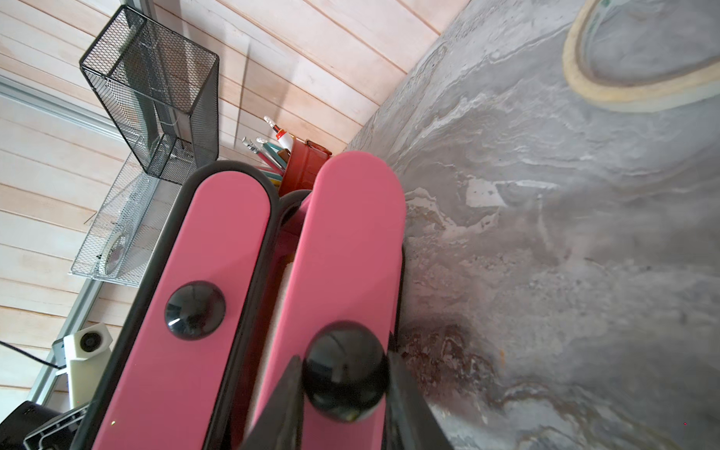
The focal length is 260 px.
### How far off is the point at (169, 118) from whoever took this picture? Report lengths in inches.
22.0 in.

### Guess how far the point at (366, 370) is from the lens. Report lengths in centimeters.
8.4 cm.

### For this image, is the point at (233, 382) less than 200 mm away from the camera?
Yes.

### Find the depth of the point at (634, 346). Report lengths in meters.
0.101 m.

